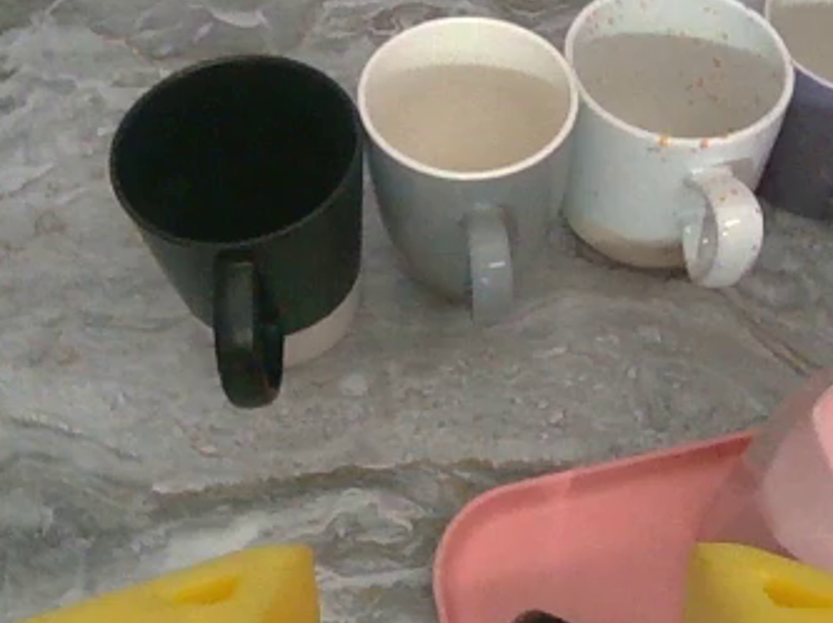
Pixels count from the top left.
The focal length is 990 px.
Q1. Which side of the black mug at [236, 158] is its far side from the gripper, right or left, as the camera sees it?
A. left
B. right
A1. A

Q2. If I push the black mug at [236, 158] from its left side, will it move toward the centre or away from the centre of the photo?
A. away from the centre
B. toward the centre
A2. B

